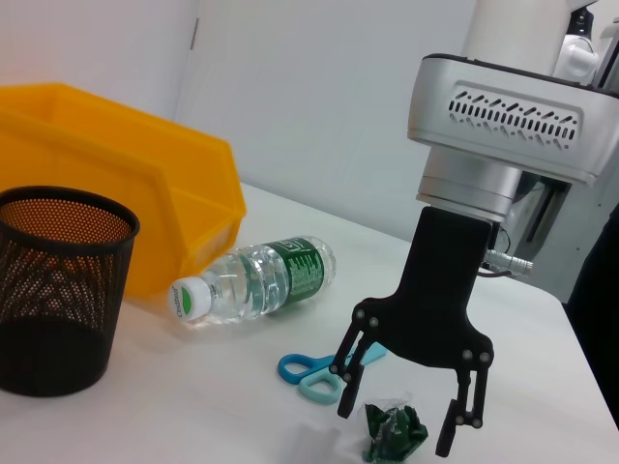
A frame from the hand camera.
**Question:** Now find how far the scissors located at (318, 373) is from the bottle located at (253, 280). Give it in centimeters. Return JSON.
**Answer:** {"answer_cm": 9}

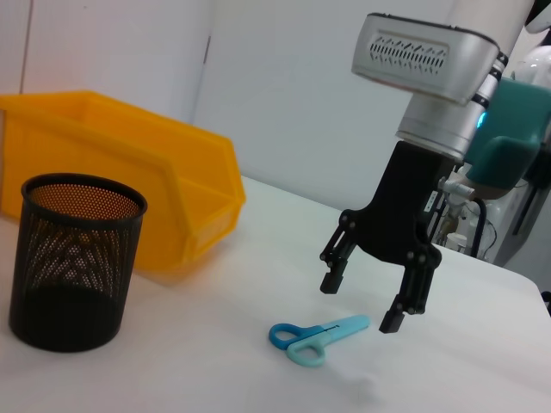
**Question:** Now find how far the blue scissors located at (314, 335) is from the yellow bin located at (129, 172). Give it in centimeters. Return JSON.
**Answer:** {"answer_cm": 22}

